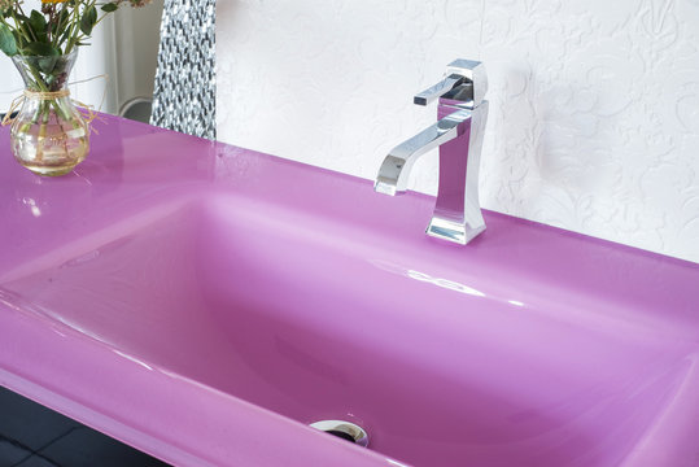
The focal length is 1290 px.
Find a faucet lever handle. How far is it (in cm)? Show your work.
Pixel: (457, 81)
Endpoints: (413, 100), (485, 74)
Size in the image = sqrt((485 - 413)^2 + (100 - 74)^2) = 77 px
Physical size ≈ 7.4 cm
Depth = focal length * physical size / size in the image = 1290 * 7.4 / 77 = 124.0 cm
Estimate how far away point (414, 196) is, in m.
1.421
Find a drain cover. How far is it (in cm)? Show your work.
Pixel: (344, 431)
Endpoints: (311, 423), (367, 439)
Size in the image = sqrt((367 - 311)^2 + (439 - 423)^2) = 58 px
Physical size ≈ 5.5 cm
Depth = focal length * physical size / size in the image = 1290 * 5.5 / 58 = 122.3 cm
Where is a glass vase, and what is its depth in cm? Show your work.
Pixel: (48, 118)
Endpoints: (43, 57), (52, 175)
Size in the image = sqrt((52 - 43)^2 + (175 - 57)^2) = 118 px
Physical size ≈ 12.5 cm
Depth = focal length * physical size / size in the image = 1290 * 12.5 / 118 = 136.7 cm
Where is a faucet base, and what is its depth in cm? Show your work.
Pixel: (453, 231)
Endpoints: (427, 227), (481, 232)
Size in the image = sqrt((481 - 427)^2 + (232 - 227)^2) = 54 px
Physical size ≈ 5.6 cm
Depth = focal length * physical size / size in the image = 1290 * 5.6 / 54 = 133.8 cm
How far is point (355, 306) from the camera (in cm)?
131.7
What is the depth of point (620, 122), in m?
1.262
